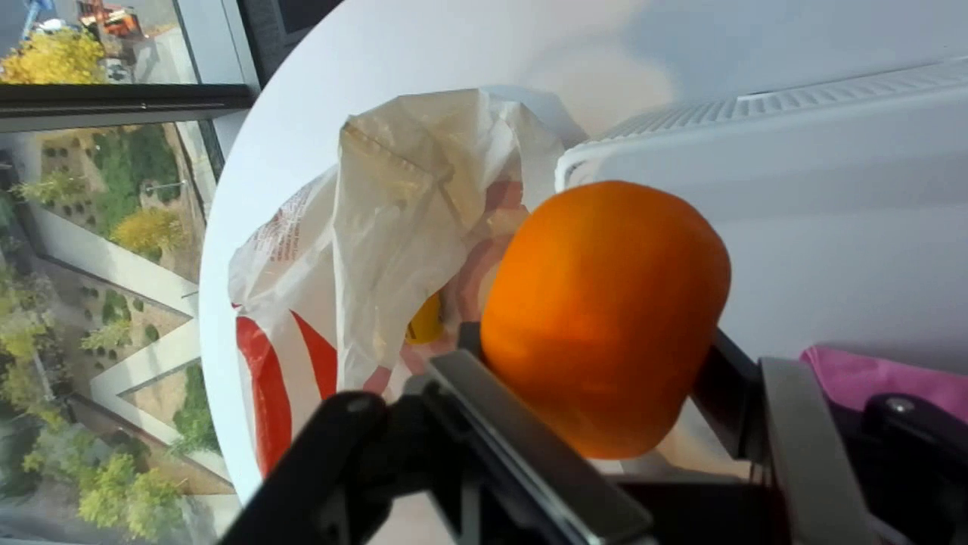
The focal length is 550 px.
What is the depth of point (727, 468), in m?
0.28
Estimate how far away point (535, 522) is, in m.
0.08
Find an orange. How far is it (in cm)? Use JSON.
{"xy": [609, 290], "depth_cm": 11.9}
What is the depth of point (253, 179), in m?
0.56
